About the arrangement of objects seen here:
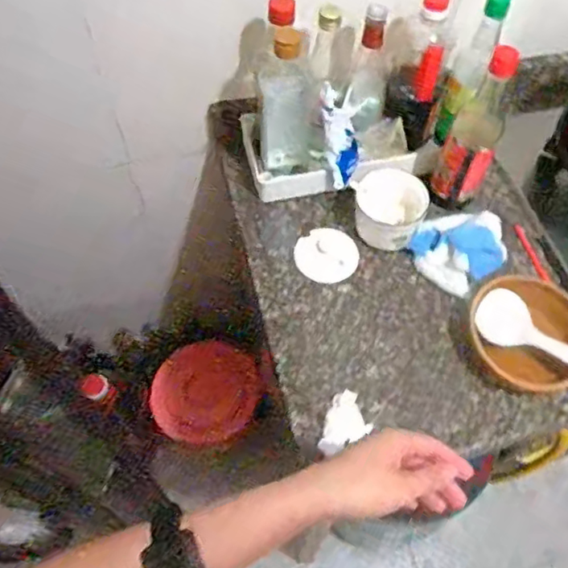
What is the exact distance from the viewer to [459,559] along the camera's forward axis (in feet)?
4.300

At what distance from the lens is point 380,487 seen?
43.2 cm

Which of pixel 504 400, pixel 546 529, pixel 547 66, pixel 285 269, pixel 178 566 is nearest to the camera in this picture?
pixel 178 566

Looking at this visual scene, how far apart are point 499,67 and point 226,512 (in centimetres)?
53.3

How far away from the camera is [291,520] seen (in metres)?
0.428

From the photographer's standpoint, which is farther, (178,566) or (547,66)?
(547,66)

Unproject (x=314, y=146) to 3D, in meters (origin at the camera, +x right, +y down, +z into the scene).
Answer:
(0.042, -0.192, 0.786)

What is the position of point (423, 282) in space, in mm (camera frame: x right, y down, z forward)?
(188, -2, 764)

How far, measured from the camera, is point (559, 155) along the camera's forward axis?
2.765 feet

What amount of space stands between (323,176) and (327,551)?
91.3cm

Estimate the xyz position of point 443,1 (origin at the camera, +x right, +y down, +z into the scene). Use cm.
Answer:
(19.9, -35.4, 68.5)

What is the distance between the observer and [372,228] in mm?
734

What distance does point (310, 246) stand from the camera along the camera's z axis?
765mm

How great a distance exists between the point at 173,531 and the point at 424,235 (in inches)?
19.82

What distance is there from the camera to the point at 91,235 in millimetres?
841

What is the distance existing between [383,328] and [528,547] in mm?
896

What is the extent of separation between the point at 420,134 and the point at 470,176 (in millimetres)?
116

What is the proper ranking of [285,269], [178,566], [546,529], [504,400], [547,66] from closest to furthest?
[178,566], [504,400], [285,269], [547,66], [546,529]

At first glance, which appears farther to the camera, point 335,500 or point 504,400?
point 504,400

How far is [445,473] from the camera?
0.454 metres

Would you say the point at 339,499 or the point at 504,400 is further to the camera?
the point at 504,400

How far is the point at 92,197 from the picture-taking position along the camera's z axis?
0.821 metres

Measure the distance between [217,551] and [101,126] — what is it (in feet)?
1.901
